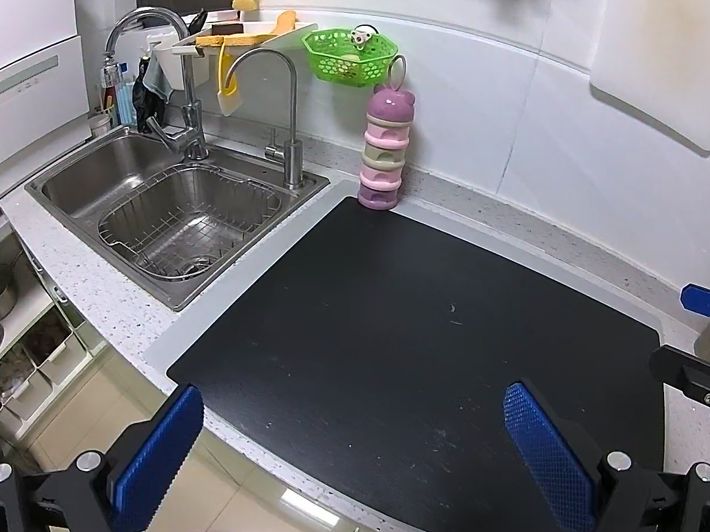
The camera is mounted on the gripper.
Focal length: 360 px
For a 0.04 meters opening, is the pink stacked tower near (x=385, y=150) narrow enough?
no
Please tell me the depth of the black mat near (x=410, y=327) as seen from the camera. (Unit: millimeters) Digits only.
460
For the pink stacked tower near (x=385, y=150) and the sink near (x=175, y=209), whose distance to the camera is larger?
sink
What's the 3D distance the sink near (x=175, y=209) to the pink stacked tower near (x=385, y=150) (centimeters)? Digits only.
49.7
